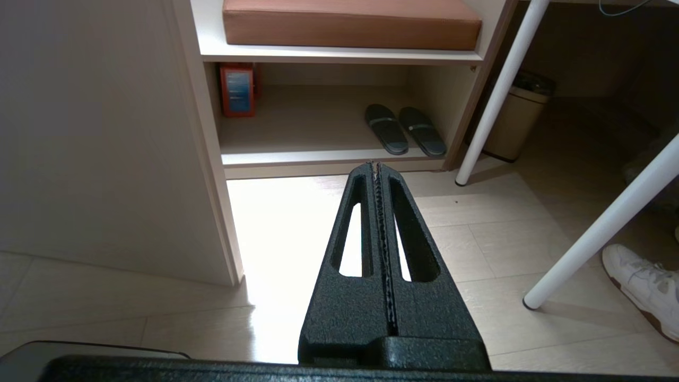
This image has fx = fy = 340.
In this image, is point (492,226) over 60 centimetres away from the camera? Yes or no?
Yes.
Camera distance of point (660,57)?
Approximately 161.1 centimetres.
Point (42,49) to point (660,57), how far?
Approximately 230.4 centimetres.
